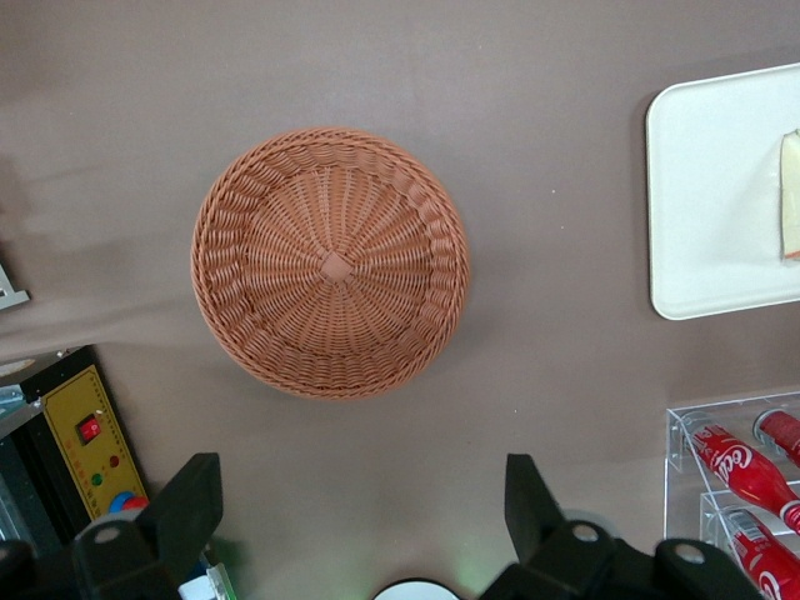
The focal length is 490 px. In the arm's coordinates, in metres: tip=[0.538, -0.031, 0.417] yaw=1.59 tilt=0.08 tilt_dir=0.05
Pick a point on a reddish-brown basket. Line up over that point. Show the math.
Reddish-brown basket: at (331, 263)
Spot straight below the gripper: (389, 268)
Offset right in the picture ≈ -0.066 m
Offset up in the picture ≈ 0.006 m
Picture right, in the arm's axes = (cos(yaw), sin(yaw)) = (cos(1.59), sin(1.59)) = (-0.019, 1.000)
Picture up, in the arm's axes = (-sin(yaw), cos(yaw)) = (-1.000, -0.019)
Move = offset right × picture right + offset up × picture up = -0.066 × (-0.019, 1.000) + 0.006 × (-1.000, -0.019) = (-0.005, -0.066) m
Target = tip + move = (0.538, -0.031) + (-0.005, -0.066) = (0.533, -0.097) m
Distance to move = √((-0.005)² + (-0.066)²) = 0.066 m
Already lined up (within 0.02 m)? 0.066 ≥ 0.02, so no
